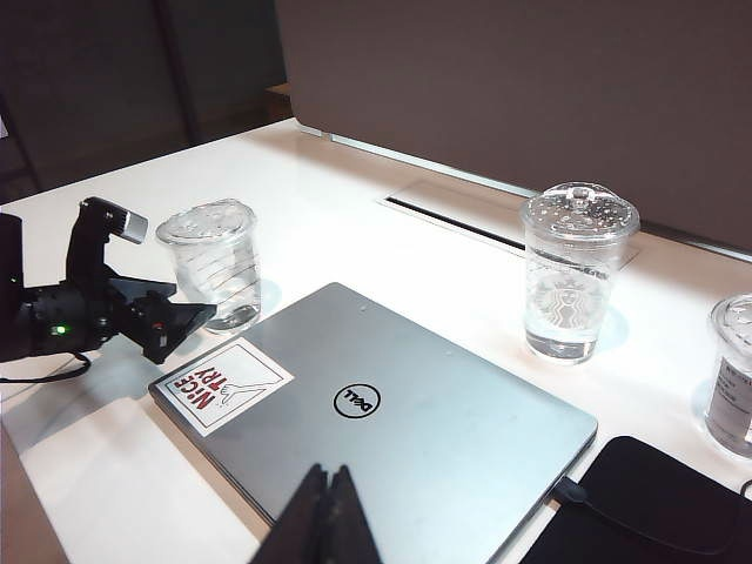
* **TCP approach offset of the silver Dell laptop located at (455, 447):** 0.220 m
* **the silver Dell laptop located at (455, 447) lateral position vs fingertips:** 0.060 m to the right
